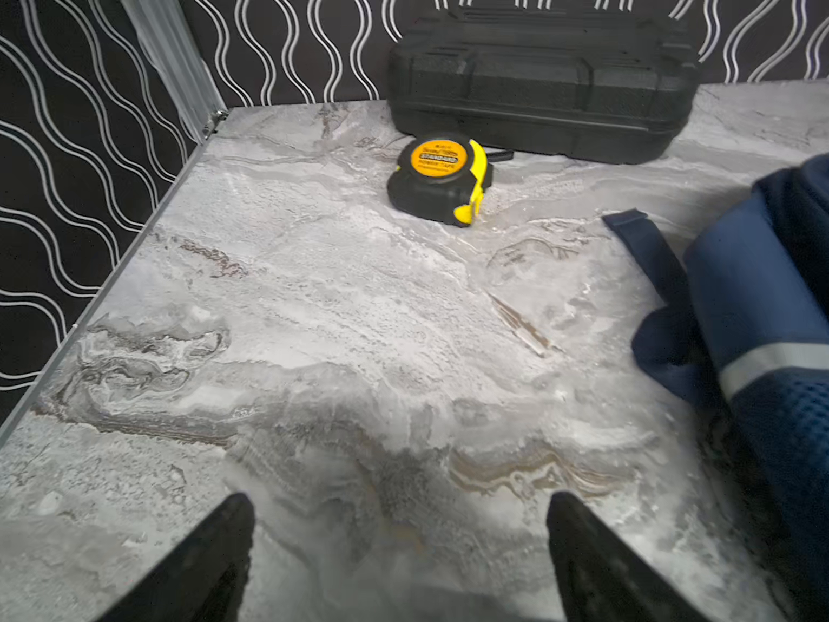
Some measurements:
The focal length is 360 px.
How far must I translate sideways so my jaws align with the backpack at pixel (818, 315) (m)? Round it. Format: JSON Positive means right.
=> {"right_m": 0.18}
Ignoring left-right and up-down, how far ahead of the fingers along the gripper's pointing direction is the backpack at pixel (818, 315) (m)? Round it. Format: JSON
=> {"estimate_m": 0.08}
